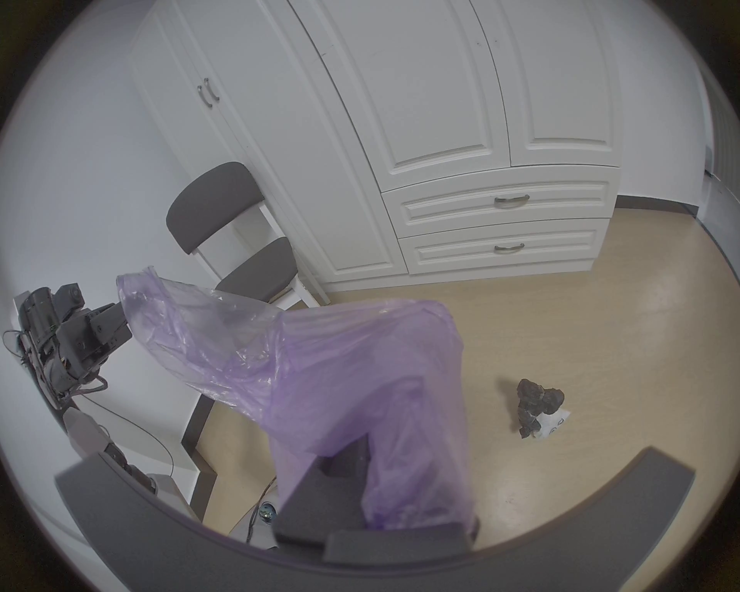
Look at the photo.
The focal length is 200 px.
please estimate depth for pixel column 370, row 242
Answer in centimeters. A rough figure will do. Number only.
77
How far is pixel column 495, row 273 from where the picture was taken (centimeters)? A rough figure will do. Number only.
73
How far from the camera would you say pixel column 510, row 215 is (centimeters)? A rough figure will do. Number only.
53
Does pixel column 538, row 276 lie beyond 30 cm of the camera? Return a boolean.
True
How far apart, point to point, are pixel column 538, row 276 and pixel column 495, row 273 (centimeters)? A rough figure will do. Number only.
19
